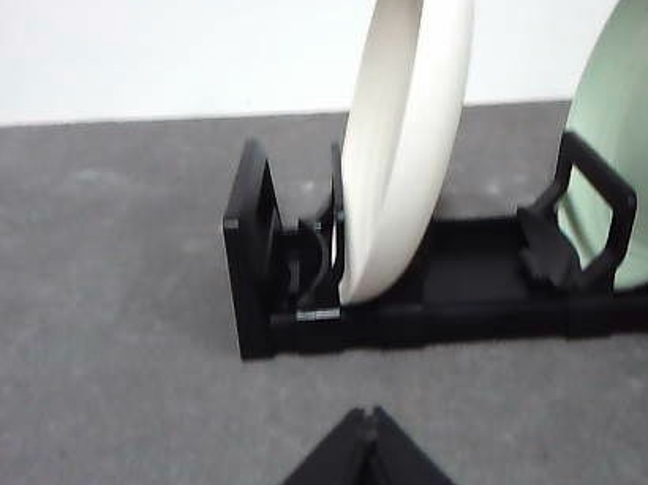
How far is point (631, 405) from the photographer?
316mm

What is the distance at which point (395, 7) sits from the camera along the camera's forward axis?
0.42 metres

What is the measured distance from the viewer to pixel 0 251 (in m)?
0.49

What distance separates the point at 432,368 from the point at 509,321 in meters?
0.05

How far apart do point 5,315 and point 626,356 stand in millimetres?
338

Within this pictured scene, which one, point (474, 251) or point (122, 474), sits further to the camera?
point (474, 251)

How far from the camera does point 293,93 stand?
74.2cm

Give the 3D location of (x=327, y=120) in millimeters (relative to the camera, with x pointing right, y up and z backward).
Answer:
(4, 119, -713)

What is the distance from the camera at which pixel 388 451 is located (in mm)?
108

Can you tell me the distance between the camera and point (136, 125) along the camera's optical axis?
72.6 cm

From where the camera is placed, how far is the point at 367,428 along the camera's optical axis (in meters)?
0.12

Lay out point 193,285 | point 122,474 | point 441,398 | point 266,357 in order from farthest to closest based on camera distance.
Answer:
point 193,285 > point 266,357 > point 441,398 > point 122,474

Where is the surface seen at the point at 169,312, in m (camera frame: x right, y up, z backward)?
(-0.087, -0.040, -0.411)

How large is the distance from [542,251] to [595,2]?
40.3cm

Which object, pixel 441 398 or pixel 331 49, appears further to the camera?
pixel 331 49

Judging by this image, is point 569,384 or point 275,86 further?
point 275,86

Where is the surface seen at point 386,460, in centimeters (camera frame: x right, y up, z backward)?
(0.9, -3.2, -10.4)

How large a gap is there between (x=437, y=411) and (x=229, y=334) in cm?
12.5

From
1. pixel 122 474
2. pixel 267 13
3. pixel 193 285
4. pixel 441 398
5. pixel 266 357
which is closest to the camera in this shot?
pixel 122 474

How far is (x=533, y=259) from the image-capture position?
410 mm

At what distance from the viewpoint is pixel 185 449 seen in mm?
309

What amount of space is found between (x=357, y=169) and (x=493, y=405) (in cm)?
17.0

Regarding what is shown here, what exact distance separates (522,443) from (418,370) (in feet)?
0.22
